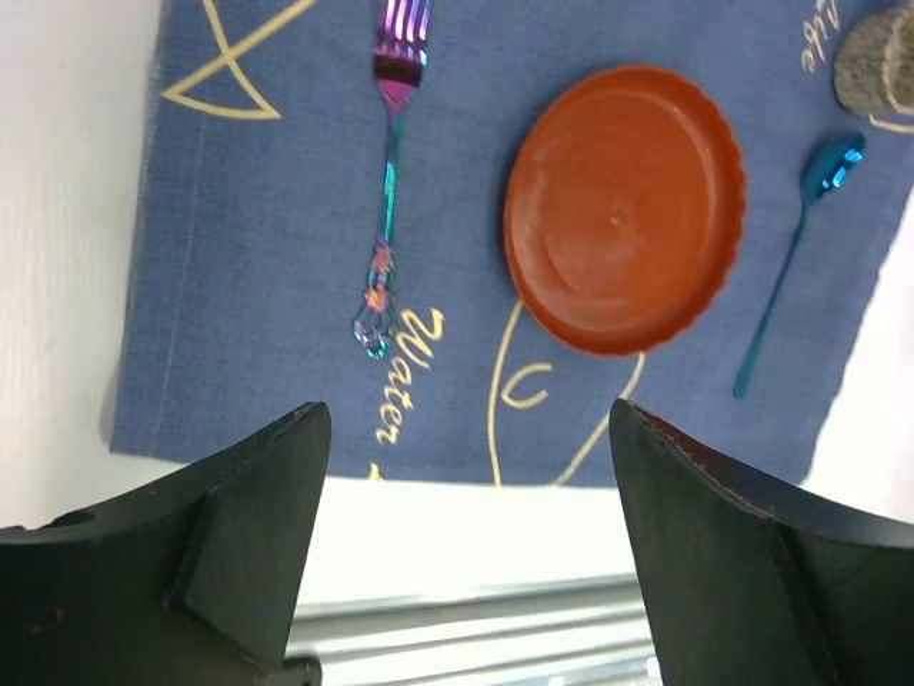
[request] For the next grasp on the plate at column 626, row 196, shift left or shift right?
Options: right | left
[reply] right
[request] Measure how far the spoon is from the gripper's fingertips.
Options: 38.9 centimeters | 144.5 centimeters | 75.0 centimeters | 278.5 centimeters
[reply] 38.9 centimeters
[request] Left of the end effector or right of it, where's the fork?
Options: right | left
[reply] left
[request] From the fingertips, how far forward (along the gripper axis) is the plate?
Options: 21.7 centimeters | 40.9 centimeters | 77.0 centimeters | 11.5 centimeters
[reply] 21.7 centimeters
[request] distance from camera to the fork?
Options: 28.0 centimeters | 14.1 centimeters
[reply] 28.0 centimeters
